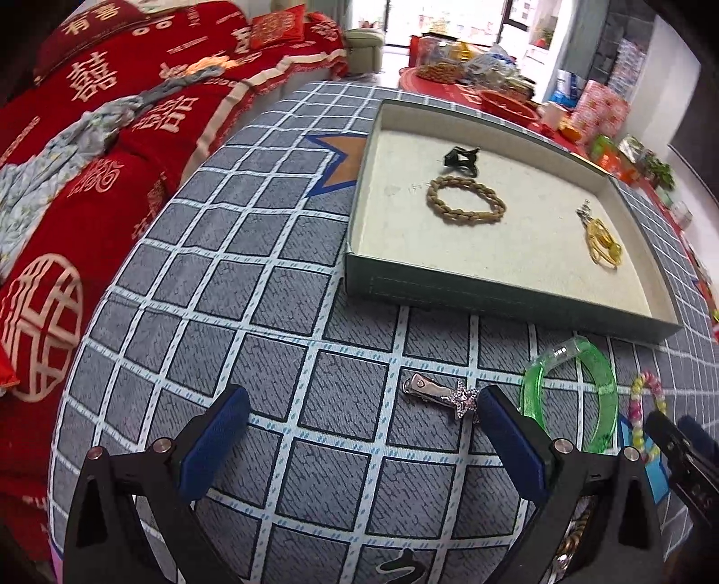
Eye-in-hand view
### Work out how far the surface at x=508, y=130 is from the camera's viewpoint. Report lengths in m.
0.213 metres

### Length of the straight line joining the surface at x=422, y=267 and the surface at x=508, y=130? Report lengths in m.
0.231 metres

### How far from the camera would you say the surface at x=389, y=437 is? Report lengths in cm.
11.1 centimetres

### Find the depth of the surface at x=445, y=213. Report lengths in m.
0.172 metres

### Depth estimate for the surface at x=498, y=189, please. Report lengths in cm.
19.9 centimetres

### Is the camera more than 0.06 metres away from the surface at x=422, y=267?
yes

